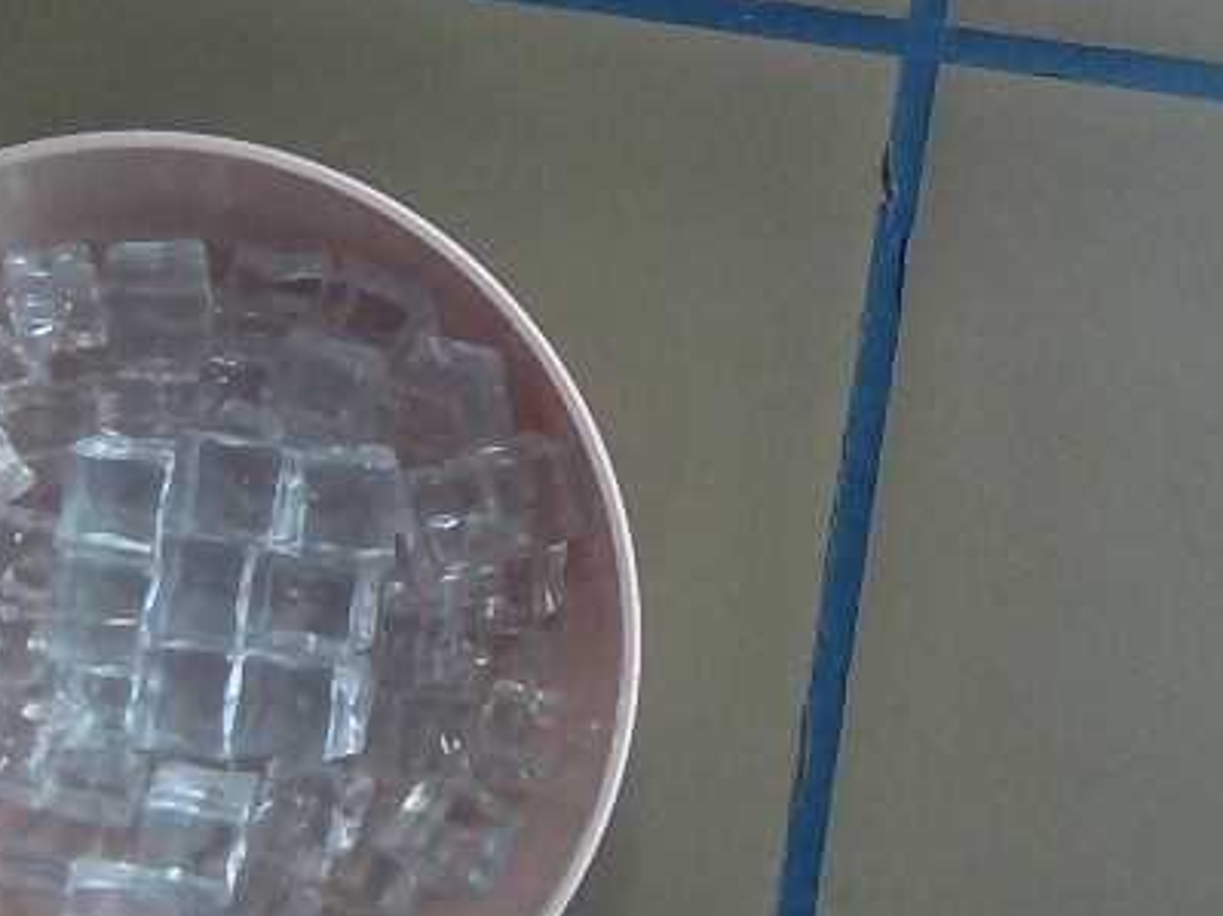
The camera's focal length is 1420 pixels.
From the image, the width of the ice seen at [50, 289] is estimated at 0.021 metres.
